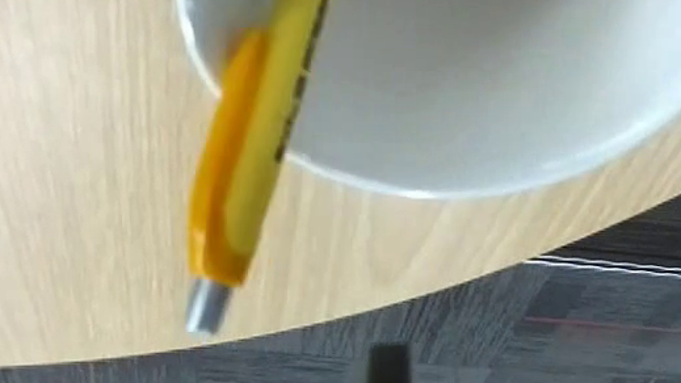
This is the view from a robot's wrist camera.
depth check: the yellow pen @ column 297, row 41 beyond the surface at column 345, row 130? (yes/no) no
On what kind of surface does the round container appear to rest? It appears to rest on a light wood-grain surface with a curved edge.
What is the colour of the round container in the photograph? The round container is white.
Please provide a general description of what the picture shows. The picture shows a yellow and orange pen-like object with a silver tip held over the rim of a white bowl-like container, on a light wooden surface with a curved edge.
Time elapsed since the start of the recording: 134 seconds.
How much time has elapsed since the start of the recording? The elapsed time is 134 seconds.
